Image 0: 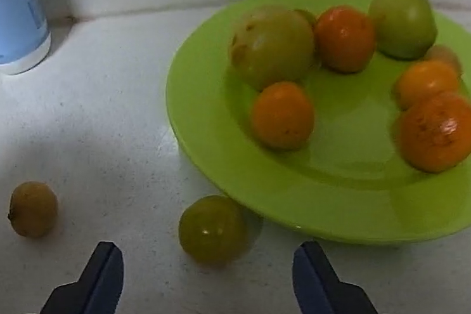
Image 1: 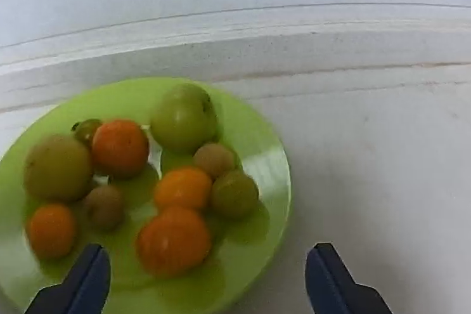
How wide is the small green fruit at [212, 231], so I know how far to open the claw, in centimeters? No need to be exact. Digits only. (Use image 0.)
3
